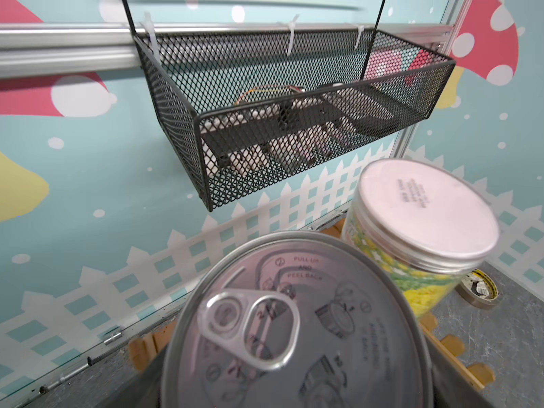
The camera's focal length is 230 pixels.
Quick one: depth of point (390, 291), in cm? 6.9 centimeters
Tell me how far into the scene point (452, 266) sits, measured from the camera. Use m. 0.111 meters
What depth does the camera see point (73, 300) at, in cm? 37.4 centimeters
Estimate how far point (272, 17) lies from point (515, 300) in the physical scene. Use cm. 74.0 centimeters
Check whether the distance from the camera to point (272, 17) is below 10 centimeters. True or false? false
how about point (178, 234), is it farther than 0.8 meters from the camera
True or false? false
